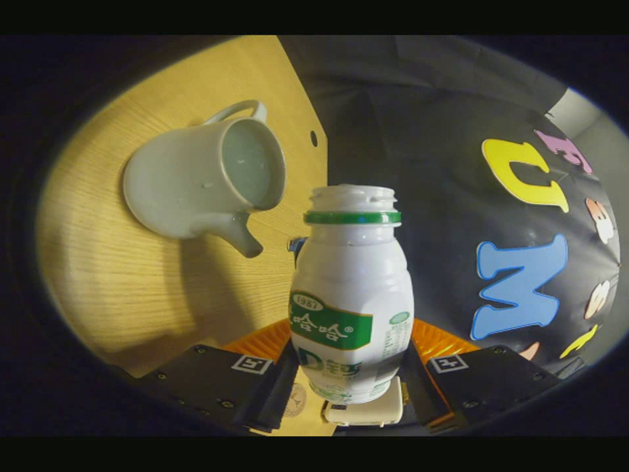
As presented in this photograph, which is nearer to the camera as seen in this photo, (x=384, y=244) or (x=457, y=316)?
(x=384, y=244)

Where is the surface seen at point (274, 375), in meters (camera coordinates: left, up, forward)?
(0.021, -0.070, 0.065)

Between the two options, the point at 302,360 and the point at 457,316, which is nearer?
the point at 302,360

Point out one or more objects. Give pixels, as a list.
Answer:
- wooden table [113,282]
- pale teapot [192,187]
- white water bottle [349,288]

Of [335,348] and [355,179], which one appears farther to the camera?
[355,179]

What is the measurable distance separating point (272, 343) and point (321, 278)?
0.059 meters

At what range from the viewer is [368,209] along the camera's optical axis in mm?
78

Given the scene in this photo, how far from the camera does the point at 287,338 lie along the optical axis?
0.338 ft

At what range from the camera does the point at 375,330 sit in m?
0.072

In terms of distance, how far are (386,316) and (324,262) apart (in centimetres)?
3.7

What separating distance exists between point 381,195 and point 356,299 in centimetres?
5.0

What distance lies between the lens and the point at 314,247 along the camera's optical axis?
3.33 inches

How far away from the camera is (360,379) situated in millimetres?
77

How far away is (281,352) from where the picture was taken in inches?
3.40

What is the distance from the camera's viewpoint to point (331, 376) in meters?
0.081

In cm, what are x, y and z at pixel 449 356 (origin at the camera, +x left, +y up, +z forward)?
(-6.2, -6.4, 5.8)

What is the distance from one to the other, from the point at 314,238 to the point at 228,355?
7.7 cm

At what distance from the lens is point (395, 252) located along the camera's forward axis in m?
0.082
